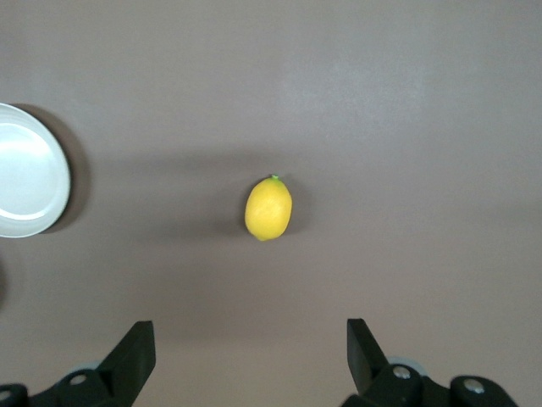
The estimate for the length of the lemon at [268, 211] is 8.9 cm.
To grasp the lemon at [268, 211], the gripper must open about 5.9 cm.
